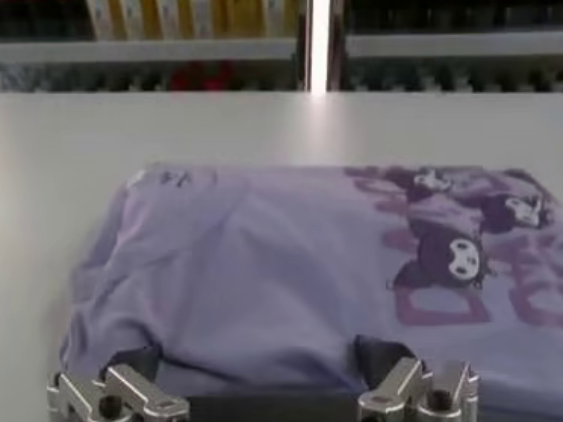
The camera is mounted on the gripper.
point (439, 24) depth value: 102.5 cm
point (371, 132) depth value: 46.2 cm
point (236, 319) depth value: 23.6 cm
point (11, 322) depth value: 25.8 cm
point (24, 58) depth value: 108.8 cm
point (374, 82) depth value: 126.0 cm
